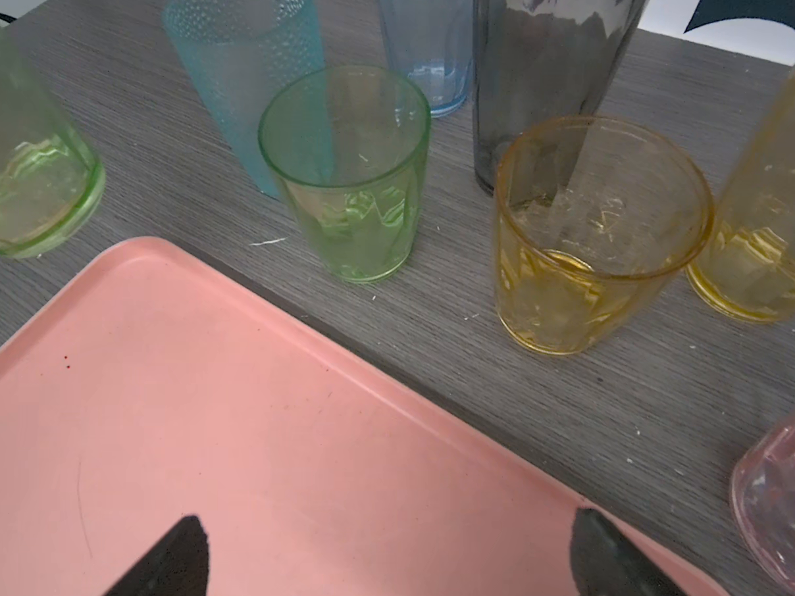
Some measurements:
Input: State whether the tray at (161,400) appears left or right of the gripper.
Output: left
Input: Report the depth value at the tray.
Output: around 0.241m
